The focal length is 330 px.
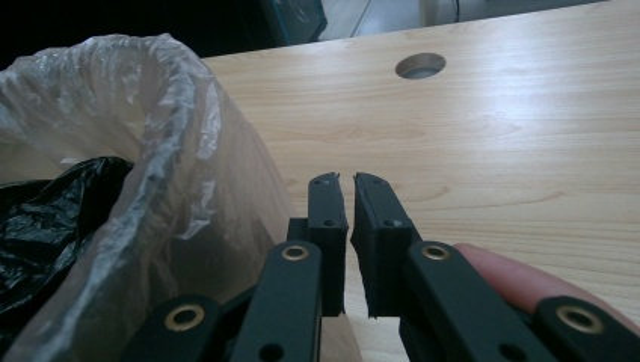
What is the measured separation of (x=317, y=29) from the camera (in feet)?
5.913

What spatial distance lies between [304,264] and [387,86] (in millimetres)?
289

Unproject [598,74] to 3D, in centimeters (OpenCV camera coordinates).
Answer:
(21.8, -8.3, 25.5)

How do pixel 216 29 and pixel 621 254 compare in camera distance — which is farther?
pixel 216 29

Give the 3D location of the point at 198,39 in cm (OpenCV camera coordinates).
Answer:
(-51.3, -59.8, 138.6)

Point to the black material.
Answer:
(46, 219)

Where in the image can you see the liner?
[177, 128]

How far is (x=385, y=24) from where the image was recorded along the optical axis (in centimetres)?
181.7

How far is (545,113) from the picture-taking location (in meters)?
0.244

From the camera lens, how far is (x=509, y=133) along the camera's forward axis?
24.1cm

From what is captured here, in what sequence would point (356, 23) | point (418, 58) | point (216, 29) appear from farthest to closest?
1. point (356, 23)
2. point (216, 29)
3. point (418, 58)

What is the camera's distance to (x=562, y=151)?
21.8 cm

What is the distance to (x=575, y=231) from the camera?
0.596 ft

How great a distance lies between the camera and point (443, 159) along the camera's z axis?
9.56 inches

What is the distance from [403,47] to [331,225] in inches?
13.49

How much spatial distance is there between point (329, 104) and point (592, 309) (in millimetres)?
296

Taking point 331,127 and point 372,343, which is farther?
point 331,127

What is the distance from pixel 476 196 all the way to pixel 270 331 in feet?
0.646

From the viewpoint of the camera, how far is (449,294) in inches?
2.28
